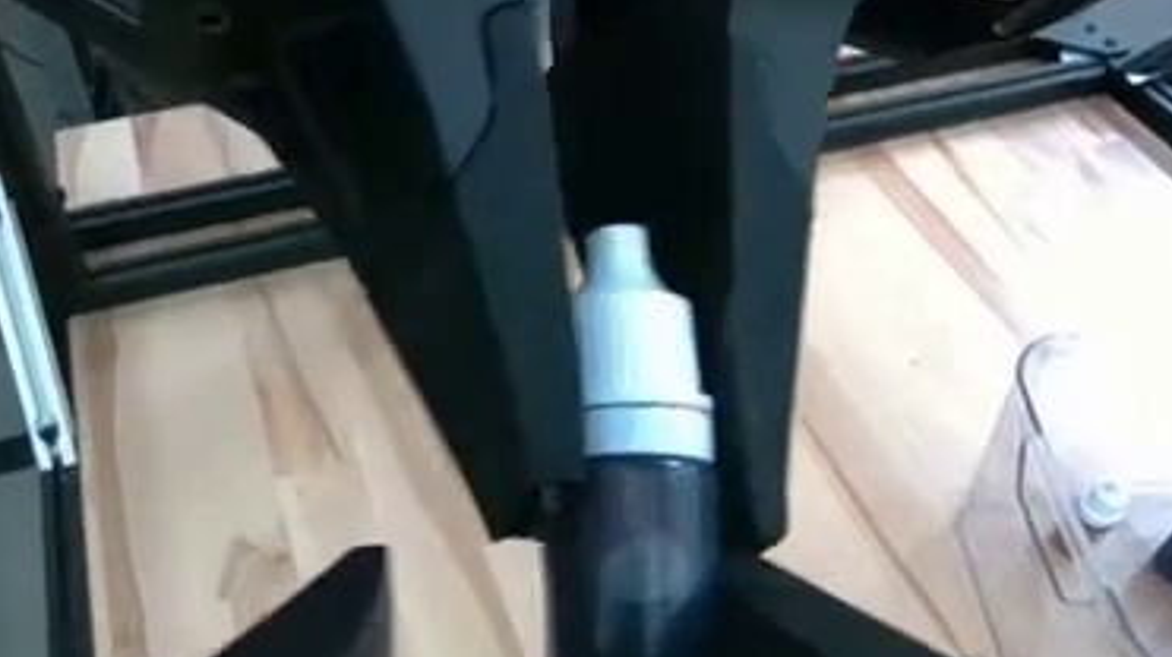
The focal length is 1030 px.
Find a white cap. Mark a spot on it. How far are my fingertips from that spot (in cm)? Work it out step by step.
Where the fingertips would meet: pixel (569, 598), depth ≈ 10.9 cm
White cap: pixel (639, 336), depth ≈ 9.8 cm
Forward = object depth - fingertip depth = 9.8 - 10.9 = -1.1 cm
Right of the fingertips ≈ 0.6 cm
Down from the fingertips ≈ -2.7 cm
Distance = √(forward² + right² + down²) = √((-1.1)² + 0.6² + (-2.7)²) = 3.0 cm
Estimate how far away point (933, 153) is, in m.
0.690
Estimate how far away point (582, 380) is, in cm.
9.6
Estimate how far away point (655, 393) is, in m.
0.096
